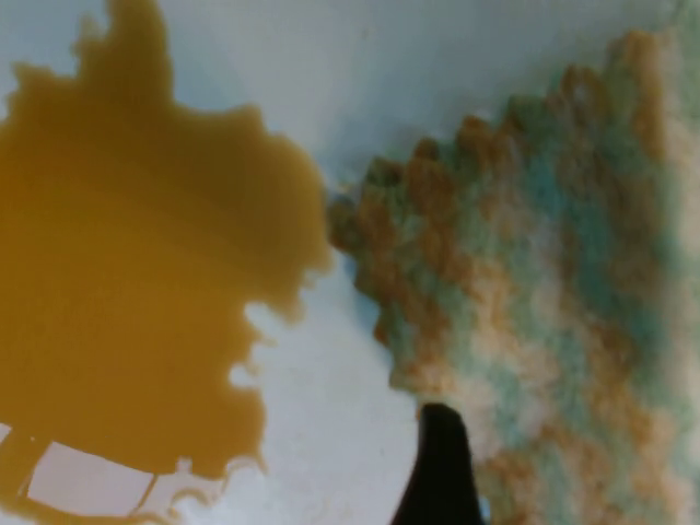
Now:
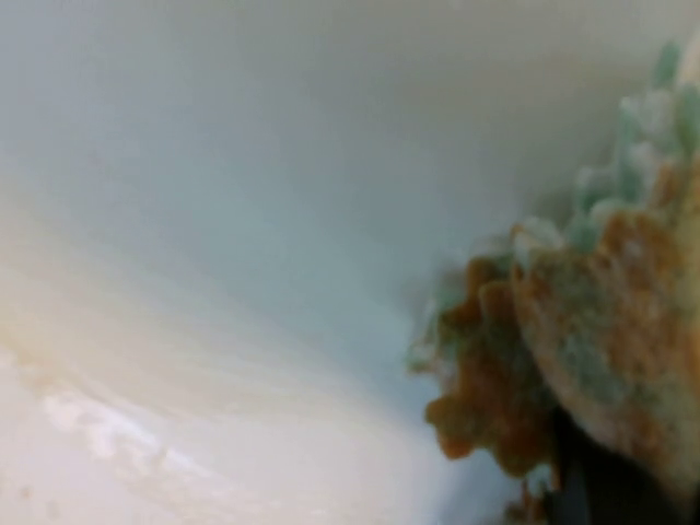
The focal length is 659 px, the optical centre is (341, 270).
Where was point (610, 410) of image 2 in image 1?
moved
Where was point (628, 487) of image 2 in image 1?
on the gripper
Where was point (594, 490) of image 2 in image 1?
on the gripper
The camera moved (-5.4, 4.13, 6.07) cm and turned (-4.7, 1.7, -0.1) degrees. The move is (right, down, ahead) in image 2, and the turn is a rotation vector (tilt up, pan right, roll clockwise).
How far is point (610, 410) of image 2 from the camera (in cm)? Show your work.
In image 1: it moved, so can't triangulate
Estimated depth ≈ 9.6 cm
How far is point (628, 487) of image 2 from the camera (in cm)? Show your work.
In image 1: it moves with the camera, so can't triangulate
Estimated depth ≈ 8.6 cm
